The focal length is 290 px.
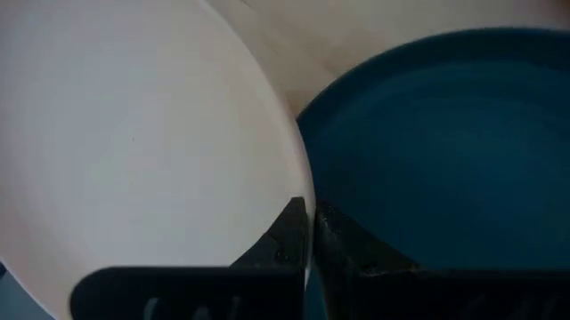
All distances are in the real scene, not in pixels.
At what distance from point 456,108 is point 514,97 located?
23 mm

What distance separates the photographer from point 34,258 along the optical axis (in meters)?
0.167

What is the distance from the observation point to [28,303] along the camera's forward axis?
0.356 m

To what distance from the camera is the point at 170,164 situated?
0.457 feet

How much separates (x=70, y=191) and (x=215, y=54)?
12.3cm

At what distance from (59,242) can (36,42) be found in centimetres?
11.2

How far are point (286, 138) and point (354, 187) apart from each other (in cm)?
7.2

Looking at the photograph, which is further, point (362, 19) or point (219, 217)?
point (362, 19)

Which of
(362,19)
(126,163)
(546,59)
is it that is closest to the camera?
(546,59)

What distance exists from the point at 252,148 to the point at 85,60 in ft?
0.293

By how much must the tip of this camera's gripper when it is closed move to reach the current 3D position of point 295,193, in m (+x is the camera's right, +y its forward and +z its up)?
(-0.007, 0.002, 0.007)

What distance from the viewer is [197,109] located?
0.125 metres

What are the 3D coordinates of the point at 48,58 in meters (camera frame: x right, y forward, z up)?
(-0.112, 0.134, 0.049)

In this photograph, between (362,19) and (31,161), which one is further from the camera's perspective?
(362,19)

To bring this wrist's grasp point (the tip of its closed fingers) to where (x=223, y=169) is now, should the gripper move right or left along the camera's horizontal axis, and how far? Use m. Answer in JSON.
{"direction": "left", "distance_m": 0.039}

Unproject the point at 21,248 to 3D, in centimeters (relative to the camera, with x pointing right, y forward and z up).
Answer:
(-15.4, 16.6, -5.0)

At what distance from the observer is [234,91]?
0.115 meters

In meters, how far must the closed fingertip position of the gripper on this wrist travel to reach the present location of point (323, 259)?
0.027

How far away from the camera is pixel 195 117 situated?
0.416 ft

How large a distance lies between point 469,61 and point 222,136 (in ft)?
0.377

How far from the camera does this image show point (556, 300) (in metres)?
0.036

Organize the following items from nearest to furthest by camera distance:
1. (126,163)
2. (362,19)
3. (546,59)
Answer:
(546,59) → (126,163) → (362,19)

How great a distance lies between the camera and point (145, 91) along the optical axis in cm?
13.0

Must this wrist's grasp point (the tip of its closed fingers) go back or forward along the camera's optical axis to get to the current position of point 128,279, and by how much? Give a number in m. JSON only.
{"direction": "back", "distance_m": 0.075}

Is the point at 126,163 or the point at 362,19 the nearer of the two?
the point at 126,163

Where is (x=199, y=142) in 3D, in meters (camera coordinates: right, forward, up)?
(-0.040, 0.130, 0.009)

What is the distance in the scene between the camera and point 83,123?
0.146 m
